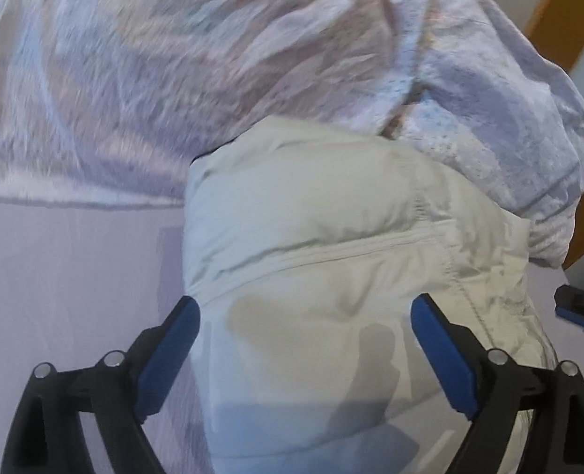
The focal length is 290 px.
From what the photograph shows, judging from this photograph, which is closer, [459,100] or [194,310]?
[194,310]

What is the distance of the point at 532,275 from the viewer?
41.1 cm

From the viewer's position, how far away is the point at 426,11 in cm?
22.3

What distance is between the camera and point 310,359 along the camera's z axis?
0.134 m

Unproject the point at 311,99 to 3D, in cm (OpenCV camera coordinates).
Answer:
(1.8, -13.3, 25.9)

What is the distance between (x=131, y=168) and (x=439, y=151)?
13.21 inches

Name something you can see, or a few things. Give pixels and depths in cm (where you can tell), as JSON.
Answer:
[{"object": "cream puffer jacket", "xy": [336, 273], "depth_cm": 15.2}, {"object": "crumpled lilac-patterned duvet", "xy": [214, 72], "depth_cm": 21.5}, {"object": "lilac bed sheet", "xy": [50, 292]}]

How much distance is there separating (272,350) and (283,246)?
0.055 meters

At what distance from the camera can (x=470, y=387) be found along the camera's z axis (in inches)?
2.45

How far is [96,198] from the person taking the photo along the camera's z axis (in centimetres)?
25.7

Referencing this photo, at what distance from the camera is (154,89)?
21.2cm

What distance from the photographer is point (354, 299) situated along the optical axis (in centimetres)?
14.9

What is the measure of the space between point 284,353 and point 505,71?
389 mm

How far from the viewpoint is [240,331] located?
0.143 meters

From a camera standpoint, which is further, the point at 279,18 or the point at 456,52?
the point at 456,52

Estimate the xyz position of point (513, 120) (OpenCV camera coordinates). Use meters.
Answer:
(0.284, -0.148, 0.269)

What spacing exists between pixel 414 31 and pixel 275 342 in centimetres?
32.3

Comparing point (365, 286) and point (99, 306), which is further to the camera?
point (99, 306)
